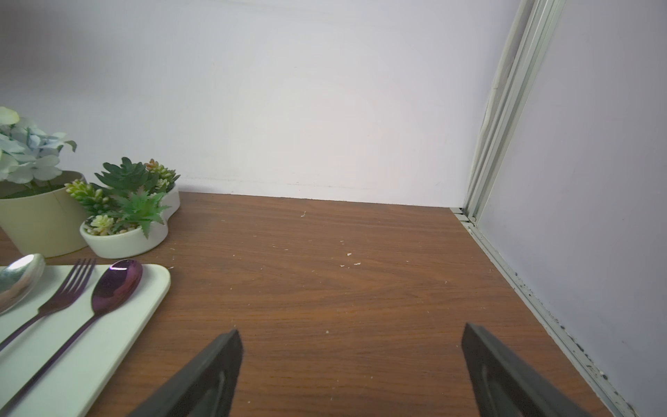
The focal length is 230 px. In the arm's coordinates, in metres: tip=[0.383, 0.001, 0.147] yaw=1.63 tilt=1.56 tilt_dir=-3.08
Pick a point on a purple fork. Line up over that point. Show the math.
Purple fork: at (73, 287)
Where the gripper would land: below the image
Error right in the image: about -0.294 m
Error up in the image: about 0.126 m
Image right, in the arm's axes = (cos(yaw), sin(yaw)) = (cos(1.63), sin(1.63)) = (-0.059, 0.998)
Image up, in the arm's axes = (-sin(yaw), cos(yaw)) = (-0.998, -0.059)
Move = error right * image right + error up * image up = -0.294 * (-0.059, 0.998) + 0.126 * (-0.998, -0.059) = (-0.108, -0.301) m
Goal = tip + move = (0.383, 0.001) + (-0.108, -0.301) = (0.275, -0.300) m
Length of the move = sqrt((-0.108)^2 + (-0.301)^2) = 0.320 m
Already lined up (within 0.02 m)? 0.320 >= 0.02, so no
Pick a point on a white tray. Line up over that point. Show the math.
White tray: at (107, 337)
Where the gripper would land: below the image
Error right in the image: about -0.219 m
Error up in the image: about 0.079 m
Image right, in the arm's axes = (cos(yaw), sin(yaw)) = (cos(1.63), sin(1.63)) = (-0.059, 0.998)
Image up, in the arm's axes = (-sin(yaw), cos(yaw)) = (-0.998, -0.059)
Move = error right * image right + error up * image up = -0.219 * (-0.059, 0.998) + 0.079 * (-0.998, -0.059) = (-0.066, -0.223) m
Goal = tip + move = (0.383, 0.001) + (-0.066, -0.223) = (0.317, -0.222) m
Length of the move = sqrt((-0.066)^2 + (-0.223)^2) = 0.233 m
Already lined up (within 0.02 m)? 0.233 >= 0.02, so no
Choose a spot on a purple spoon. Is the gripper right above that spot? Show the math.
Purple spoon: at (119, 280)
Where the gripper would land: below the image
Error right in the image: about -0.237 m
Error up in the image: about 0.123 m
Image right, in the arm's axes = (cos(yaw), sin(yaw)) = (cos(1.63), sin(1.63)) = (-0.059, 0.998)
Image up, in the arm's axes = (-sin(yaw), cos(yaw)) = (-0.998, -0.059)
Move = error right * image right + error up * image up = -0.237 * (-0.059, 0.998) + 0.123 * (-0.998, -0.059) = (-0.109, -0.244) m
Goal = tip + move = (0.383, 0.001) + (-0.109, -0.244) = (0.274, -0.243) m
Length of the move = sqrt((-0.109)^2 + (-0.244)^2) = 0.267 m
Lined up (within 0.02 m)? 0.267 >= 0.02, so no
